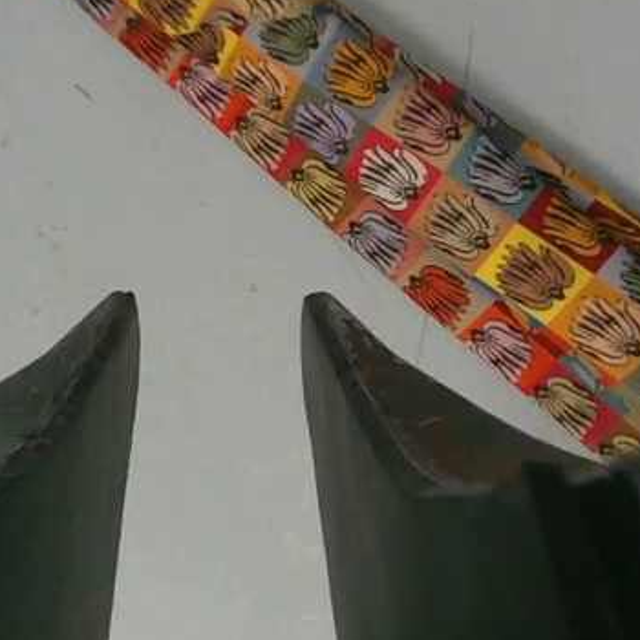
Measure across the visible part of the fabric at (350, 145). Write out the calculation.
Real span ≈ 5.2 cm
Opposite edges: (306, 207), (414, 59)
Span in the image = √((414 - 306)² + (207 - 59)²) = 183 px
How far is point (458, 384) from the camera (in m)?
0.232
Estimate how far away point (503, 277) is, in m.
0.209
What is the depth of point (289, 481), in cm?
26.3
